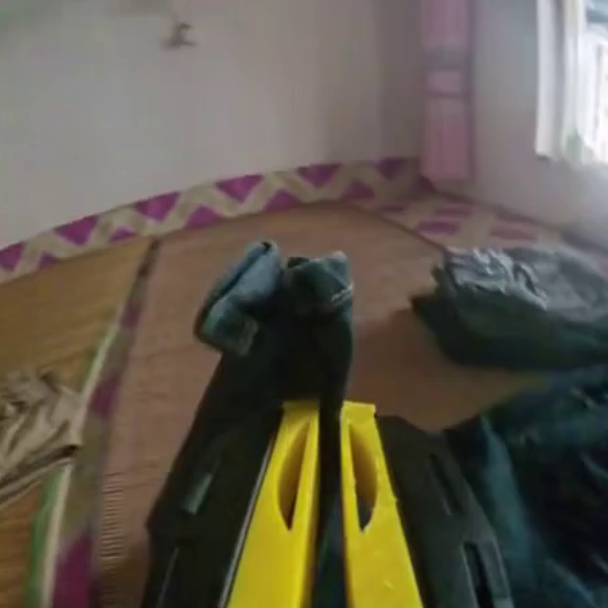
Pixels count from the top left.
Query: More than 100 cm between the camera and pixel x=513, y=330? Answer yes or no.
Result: No
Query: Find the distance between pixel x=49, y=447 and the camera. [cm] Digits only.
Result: 54.7
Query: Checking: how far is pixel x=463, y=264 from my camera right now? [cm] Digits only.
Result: 75.9
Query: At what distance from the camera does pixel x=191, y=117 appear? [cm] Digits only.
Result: 194.1
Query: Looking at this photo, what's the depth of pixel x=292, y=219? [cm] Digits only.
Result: 189.0
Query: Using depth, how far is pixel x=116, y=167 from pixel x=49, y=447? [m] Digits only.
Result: 1.786
